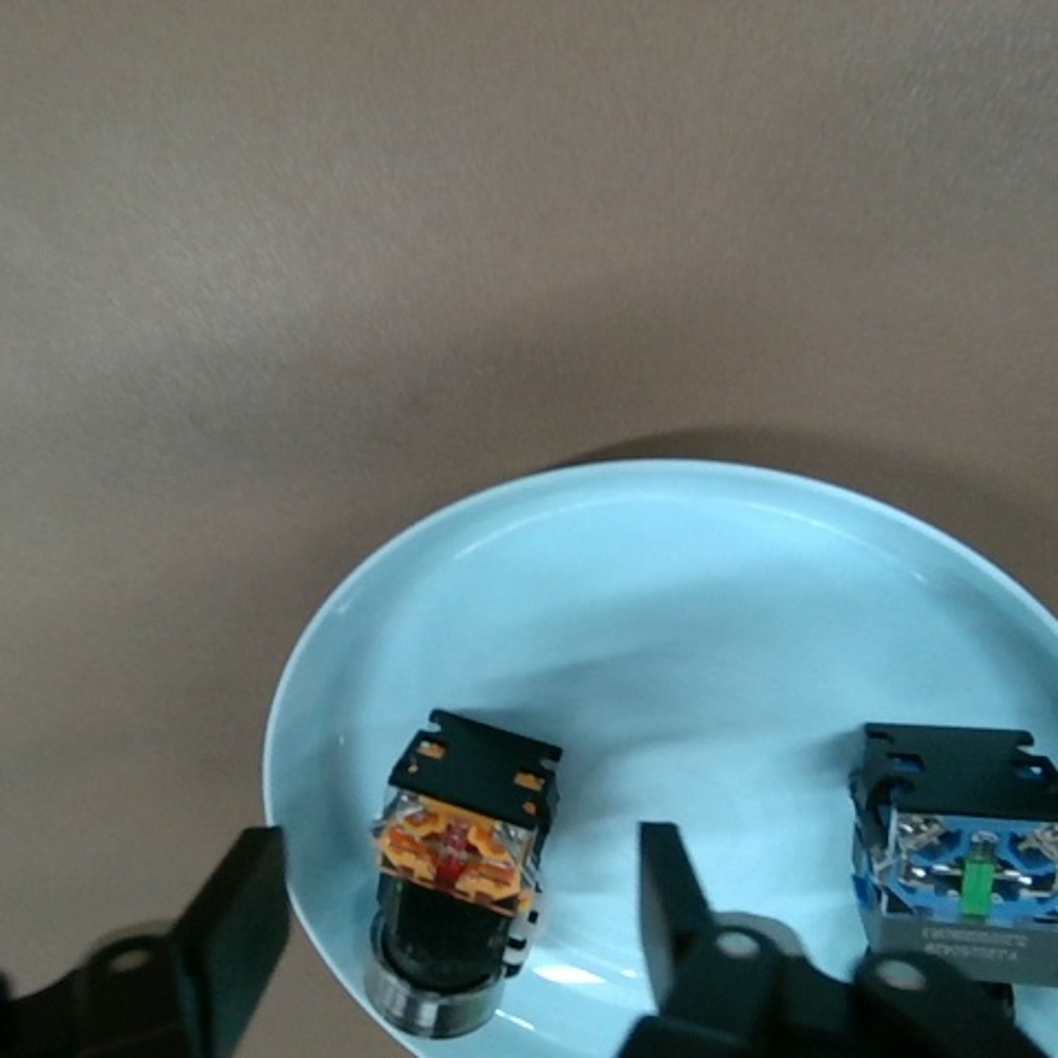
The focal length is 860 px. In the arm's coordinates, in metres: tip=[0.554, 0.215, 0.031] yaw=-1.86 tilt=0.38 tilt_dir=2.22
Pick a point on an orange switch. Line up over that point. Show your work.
Orange switch: at (457, 873)
Spot straight below the gripper: (482, 816)
Error right in the picture: about -0.005 m
Error up in the picture: about -0.014 m
Picture right, in the arm's axes = (cos(yaw), sin(yaw)) = (cos(-1.86), sin(-1.86)) = (-0.285, -0.958)
Picture up, in the arm's axes = (-sin(yaw), cos(yaw)) = (0.958, -0.285)
Move = error right * picture right + error up * picture up = -0.005 * (-0.285, -0.958) + (-0.014) * (0.958, -0.285) = (-0.012, 0.009) m
New position = tip + move = (0.554, 0.215) + (-0.012, 0.009) = (0.542, 0.224) m
Distance to move = sqrt((-0.012)^2 + 0.009^2) = 0.015 m
Lined up already (within 0.02 m)? 0.015 < 0.02, so yes
